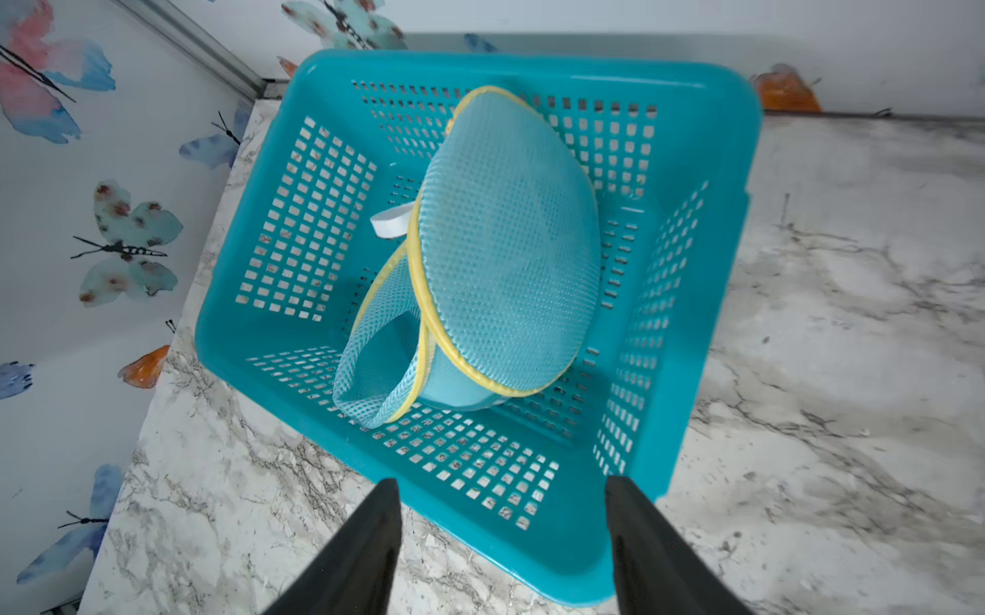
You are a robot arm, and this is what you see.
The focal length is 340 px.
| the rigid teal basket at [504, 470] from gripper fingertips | 0.140 m |
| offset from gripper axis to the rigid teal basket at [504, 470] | 0.005 m to the right / 0.103 m down |
